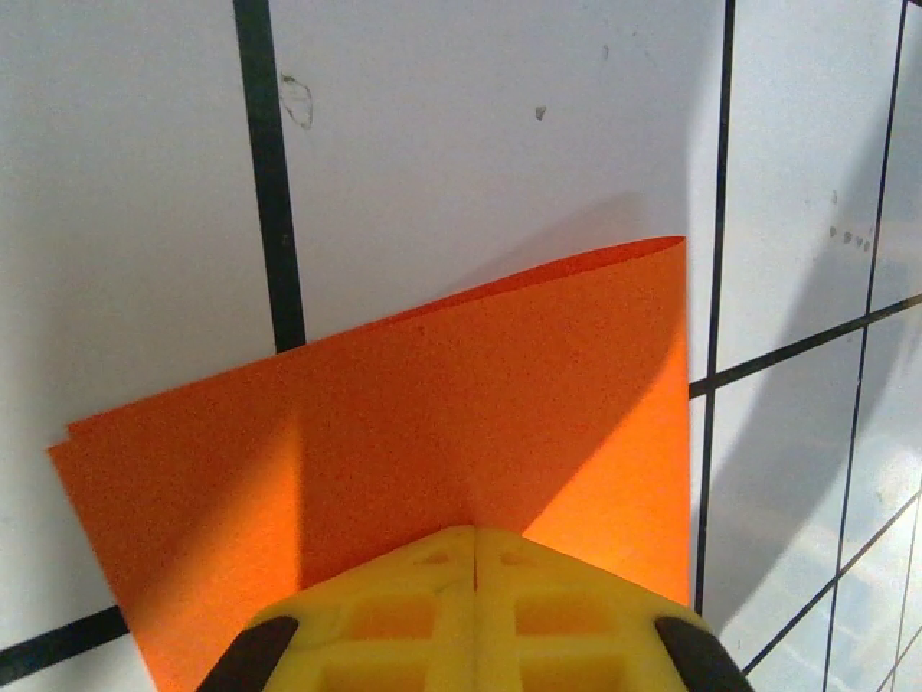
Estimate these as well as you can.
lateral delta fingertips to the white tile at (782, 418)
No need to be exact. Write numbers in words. Nine centimetres right
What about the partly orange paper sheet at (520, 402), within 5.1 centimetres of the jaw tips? Yep
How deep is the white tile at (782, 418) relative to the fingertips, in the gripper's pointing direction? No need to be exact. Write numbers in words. Seven centimetres
